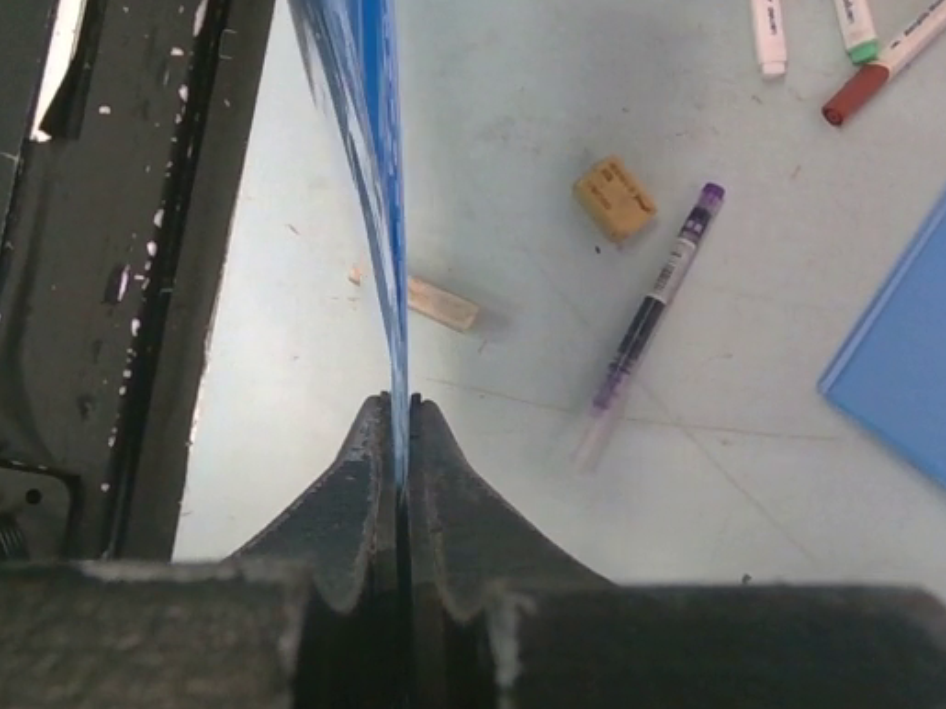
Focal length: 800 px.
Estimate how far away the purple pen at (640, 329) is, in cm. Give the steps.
Physical size ~ 11.5 cm
Edge pixels: (595, 415), (718, 185)
Size in the image = sqrt((718 - 595)**2 + (415 - 185)**2) = 261 px
Distance = focal length * physical size / size in the image = 800 * 11.5 / 261 = 35.2 cm
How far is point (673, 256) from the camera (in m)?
0.344
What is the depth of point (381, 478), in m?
0.104
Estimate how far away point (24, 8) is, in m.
0.325
